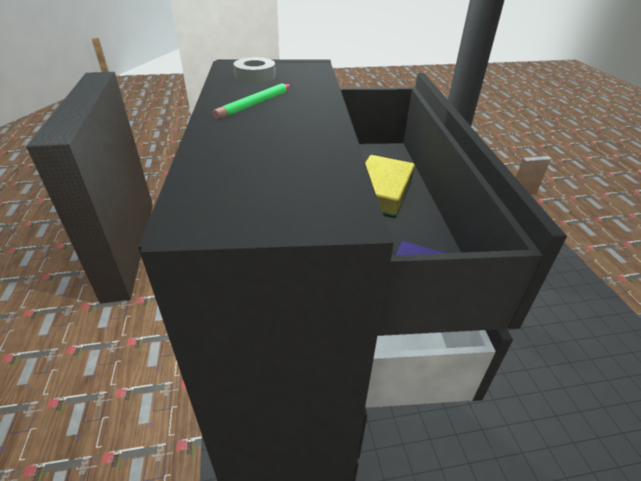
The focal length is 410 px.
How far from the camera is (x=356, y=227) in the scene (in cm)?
32.6

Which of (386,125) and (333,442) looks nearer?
(333,442)

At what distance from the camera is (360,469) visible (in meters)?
0.730

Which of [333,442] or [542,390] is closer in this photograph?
[333,442]

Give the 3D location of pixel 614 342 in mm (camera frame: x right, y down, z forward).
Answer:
(687, 238, 957)

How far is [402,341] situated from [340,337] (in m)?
0.232

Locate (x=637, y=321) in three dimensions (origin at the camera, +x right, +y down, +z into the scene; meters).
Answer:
(0.779, 0.198, 1.009)

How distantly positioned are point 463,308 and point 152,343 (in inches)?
71.70

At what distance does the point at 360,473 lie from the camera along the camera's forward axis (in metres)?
0.724

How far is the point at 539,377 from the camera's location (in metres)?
0.882

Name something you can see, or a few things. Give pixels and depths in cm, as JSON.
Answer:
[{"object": "marker", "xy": [249, 101], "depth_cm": 50.5}, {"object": "sponge", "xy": [390, 182], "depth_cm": 58.4}]

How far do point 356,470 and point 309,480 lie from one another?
81 mm

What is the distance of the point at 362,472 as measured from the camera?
0.726 metres

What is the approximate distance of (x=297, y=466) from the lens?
547 millimetres

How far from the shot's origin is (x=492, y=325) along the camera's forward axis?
1.387 ft

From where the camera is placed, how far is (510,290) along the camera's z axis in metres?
0.390

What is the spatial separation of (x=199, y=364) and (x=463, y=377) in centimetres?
30.1

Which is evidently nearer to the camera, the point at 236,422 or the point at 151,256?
the point at 151,256
